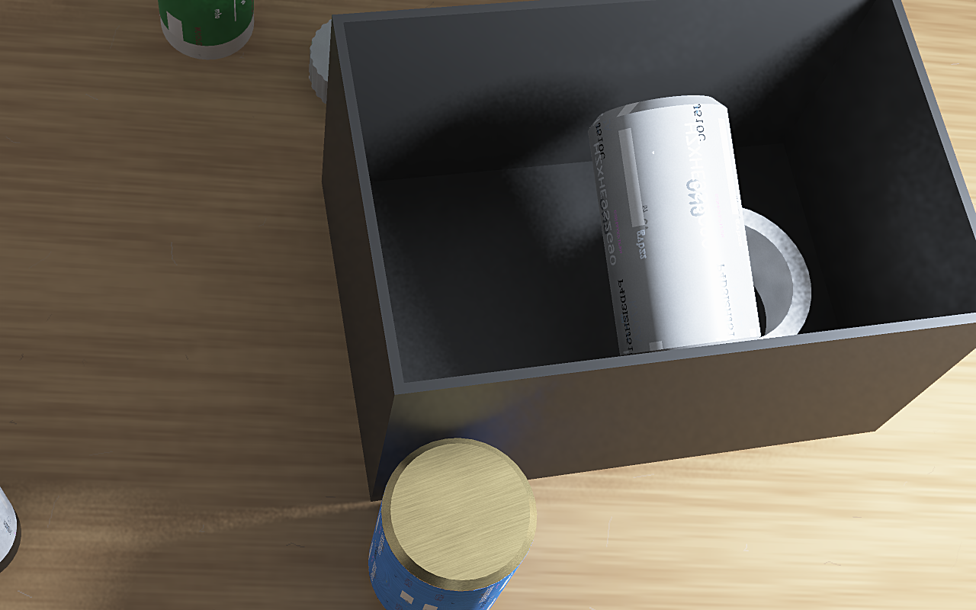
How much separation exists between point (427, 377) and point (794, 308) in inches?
8.33

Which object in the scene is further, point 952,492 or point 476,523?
point 952,492

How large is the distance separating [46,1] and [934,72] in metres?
0.577

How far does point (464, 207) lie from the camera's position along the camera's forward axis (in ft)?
2.768

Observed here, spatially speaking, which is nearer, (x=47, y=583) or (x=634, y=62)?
(x=47, y=583)

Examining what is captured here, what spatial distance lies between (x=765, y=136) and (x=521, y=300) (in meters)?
0.195

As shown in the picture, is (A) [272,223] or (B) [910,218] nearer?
(B) [910,218]

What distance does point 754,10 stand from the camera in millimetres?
744

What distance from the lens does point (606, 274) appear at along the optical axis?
83.9 centimetres

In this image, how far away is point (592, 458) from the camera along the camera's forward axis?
2.514ft

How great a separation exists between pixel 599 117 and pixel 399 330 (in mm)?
173

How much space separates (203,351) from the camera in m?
0.787

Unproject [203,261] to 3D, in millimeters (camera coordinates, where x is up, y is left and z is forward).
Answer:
(25, 165, 809)

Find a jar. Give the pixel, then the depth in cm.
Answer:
[672, 225], 70.4 cm

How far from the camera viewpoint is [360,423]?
77.4cm

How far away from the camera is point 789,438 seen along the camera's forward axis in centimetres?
80.3

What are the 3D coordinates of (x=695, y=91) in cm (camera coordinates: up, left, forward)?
(12.4, -12.0, 81.2)

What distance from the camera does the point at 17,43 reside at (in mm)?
850
